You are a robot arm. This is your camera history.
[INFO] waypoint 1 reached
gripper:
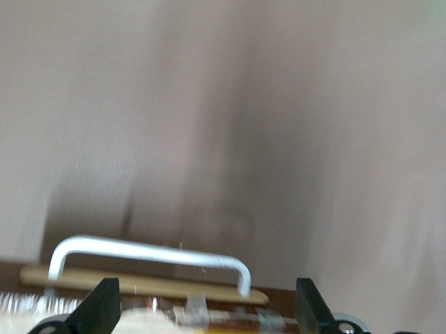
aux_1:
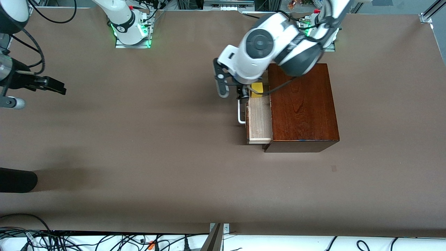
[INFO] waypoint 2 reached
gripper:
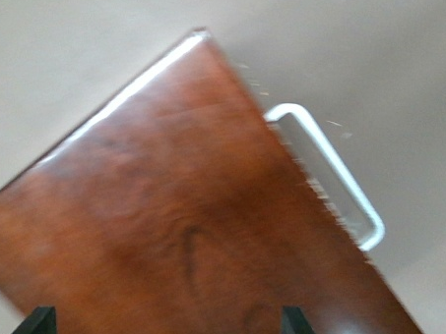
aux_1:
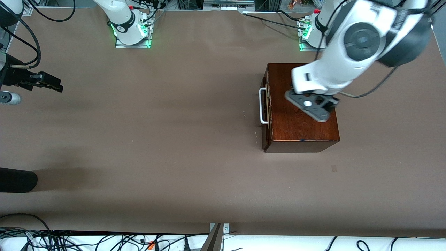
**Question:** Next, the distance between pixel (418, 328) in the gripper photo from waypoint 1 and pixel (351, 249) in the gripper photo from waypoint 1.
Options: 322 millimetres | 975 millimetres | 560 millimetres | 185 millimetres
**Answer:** 185 millimetres

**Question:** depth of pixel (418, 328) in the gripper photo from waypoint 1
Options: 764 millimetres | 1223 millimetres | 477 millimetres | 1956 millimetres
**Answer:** 477 millimetres

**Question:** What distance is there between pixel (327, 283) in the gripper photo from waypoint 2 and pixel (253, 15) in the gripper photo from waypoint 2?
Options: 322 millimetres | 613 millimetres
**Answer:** 322 millimetres

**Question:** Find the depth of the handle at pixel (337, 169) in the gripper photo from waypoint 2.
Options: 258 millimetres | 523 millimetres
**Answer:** 523 millimetres

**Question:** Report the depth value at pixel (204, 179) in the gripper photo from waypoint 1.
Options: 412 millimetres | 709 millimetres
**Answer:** 412 millimetres

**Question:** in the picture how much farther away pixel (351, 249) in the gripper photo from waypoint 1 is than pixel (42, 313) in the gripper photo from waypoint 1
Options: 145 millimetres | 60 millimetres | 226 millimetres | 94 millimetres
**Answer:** 226 millimetres

